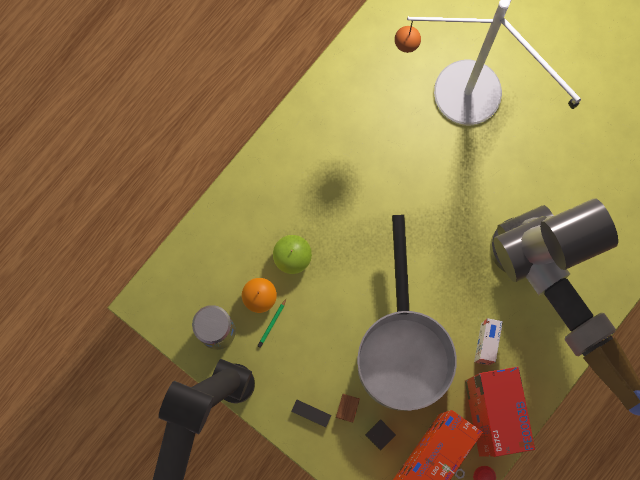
The pot at pixel (405, 347) and the block at pixel (311, 413): distance? Roughly is fine.
About 0.2m
Distance from camera to the ball at pixel (407, 40): does it exceed 0.8m?
Yep
Which of these is closer to the viewer: the surface at (185, 413) or the pot at pixel (405, 347)?
The surface at (185, 413)
Which is closer to where the photo was taken from, the surface at (93, 30) or the box at pixel (500, 412)?
The box at pixel (500, 412)
How much distance separates the camera from the surface at (462, 70)? Roughly is fine.
About 2.2m
Depth reading at the block at pixel (311, 413)? Roughly is fine.
About 2.1m
Estimate the distance from the camera to the surface at (498, 101). Roughly is fine.
About 2.2m
How far from the camera would you say the surface at (433, 343) is? Roughly is fine.
About 2.1m
